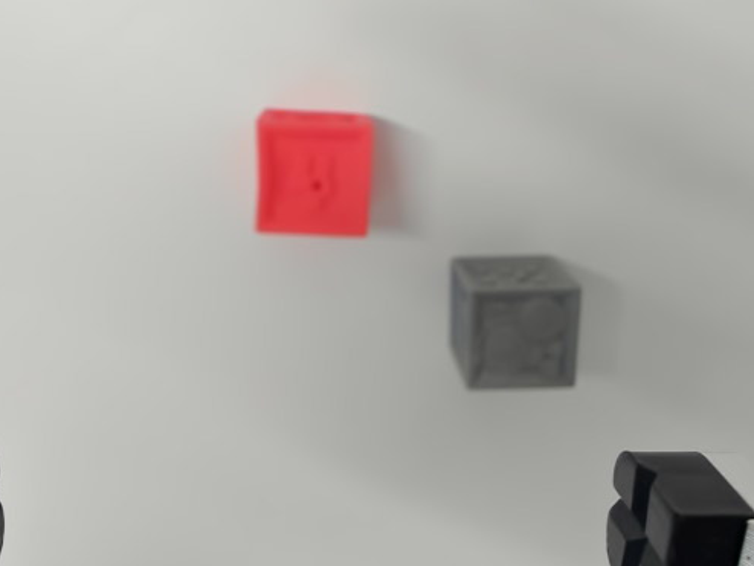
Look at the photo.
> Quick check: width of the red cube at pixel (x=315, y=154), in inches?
It measures about 2.0 in.
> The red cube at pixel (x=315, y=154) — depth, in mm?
That's 359 mm.
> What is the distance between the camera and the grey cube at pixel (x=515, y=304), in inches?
The grey cube at pixel (x=515, y=304) sits about 14.8 in away.
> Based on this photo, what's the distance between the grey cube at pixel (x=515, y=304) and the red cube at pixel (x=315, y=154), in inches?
I'd say 4.8 in.
